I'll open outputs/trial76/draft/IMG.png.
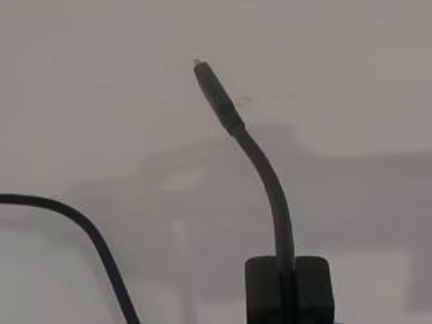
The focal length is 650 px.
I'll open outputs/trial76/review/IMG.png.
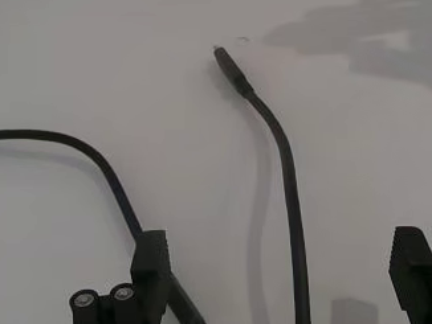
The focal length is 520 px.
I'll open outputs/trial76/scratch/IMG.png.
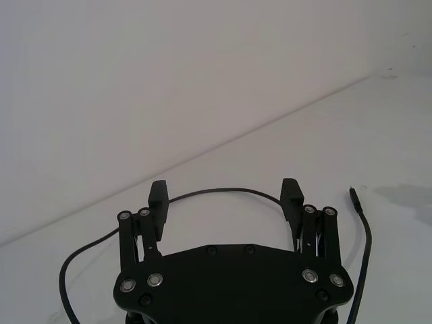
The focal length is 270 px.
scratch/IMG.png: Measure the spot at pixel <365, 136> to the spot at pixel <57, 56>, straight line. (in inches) 18.2 inches
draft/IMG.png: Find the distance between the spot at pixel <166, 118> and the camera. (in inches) 13.4 inches
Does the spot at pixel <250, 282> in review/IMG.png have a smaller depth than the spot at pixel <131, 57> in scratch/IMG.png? yes
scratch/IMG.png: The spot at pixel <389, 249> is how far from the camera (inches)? 10.0 inches
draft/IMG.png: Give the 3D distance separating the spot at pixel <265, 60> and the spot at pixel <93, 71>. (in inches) 3.9 inches
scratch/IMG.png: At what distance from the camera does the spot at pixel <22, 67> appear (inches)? 12.6 inches
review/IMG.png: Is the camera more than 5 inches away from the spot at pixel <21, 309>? yes
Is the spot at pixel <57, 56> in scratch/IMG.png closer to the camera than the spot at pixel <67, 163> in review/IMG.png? no
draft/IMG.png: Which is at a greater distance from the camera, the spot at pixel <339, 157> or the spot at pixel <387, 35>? the spot at pixel <387, 35>
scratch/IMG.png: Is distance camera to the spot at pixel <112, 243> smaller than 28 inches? yes
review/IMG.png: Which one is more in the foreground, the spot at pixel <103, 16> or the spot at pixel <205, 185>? the spot at pixel <205, 185>
